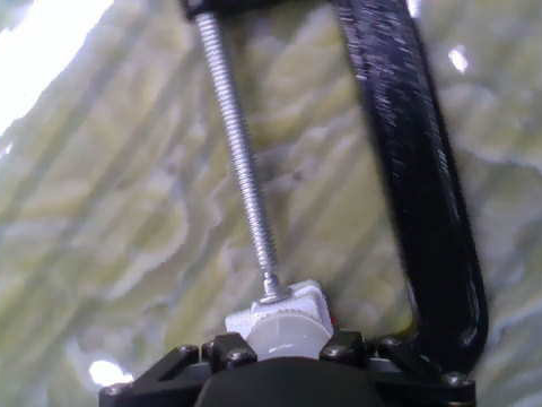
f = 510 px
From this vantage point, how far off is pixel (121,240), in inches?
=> Its depth is about 13.0 in.
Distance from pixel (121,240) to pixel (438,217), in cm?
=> 19.8 cm or so.
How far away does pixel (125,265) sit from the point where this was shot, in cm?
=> I'd say 33.2 cm.
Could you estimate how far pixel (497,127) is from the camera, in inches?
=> Its depth is about 12.1 in.
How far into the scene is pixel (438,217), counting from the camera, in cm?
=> About 30.0 cm from the camera.
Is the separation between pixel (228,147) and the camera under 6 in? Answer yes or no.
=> no
